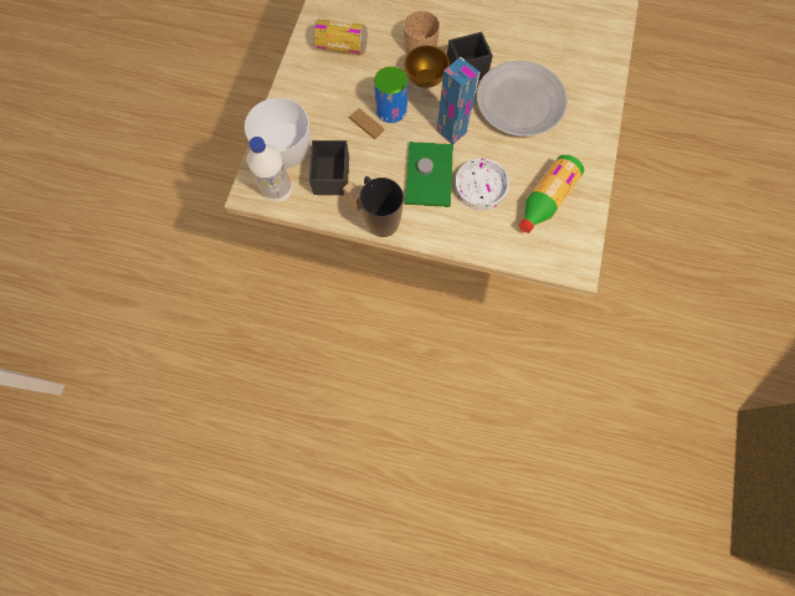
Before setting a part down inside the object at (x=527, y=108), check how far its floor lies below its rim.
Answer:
about 0.020 metres
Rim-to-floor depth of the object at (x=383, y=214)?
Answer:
about 0.115 metres
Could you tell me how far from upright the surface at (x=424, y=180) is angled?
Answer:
about 89°
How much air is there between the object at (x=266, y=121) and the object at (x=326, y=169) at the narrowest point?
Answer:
about 0.010 metres
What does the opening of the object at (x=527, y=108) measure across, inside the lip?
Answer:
about 0.204 metres
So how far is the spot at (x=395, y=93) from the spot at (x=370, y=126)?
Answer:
about 0.111 metres
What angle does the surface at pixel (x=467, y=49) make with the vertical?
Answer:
about 0°
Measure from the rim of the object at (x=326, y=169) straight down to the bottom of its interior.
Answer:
about 0.060 metres
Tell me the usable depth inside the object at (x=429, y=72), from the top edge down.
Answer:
about 0.046 metres
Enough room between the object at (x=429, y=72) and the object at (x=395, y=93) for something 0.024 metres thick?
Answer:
yep
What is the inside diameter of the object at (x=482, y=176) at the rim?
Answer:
about 0.112 metres
